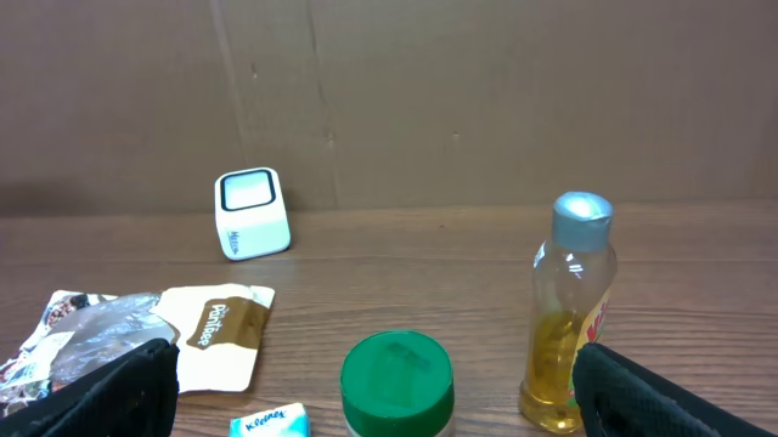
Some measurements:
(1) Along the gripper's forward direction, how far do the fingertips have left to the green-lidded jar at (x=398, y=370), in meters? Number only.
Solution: 0.097
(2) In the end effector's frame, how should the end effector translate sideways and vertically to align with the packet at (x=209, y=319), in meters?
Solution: left by 0.169 and down by 0.174
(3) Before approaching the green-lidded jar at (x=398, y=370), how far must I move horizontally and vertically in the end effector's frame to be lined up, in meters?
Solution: right by 0.007 and down by 0.103
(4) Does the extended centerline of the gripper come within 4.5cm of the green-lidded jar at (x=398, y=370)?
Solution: No.
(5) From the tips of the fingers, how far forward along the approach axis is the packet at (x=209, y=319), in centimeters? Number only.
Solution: 22.7
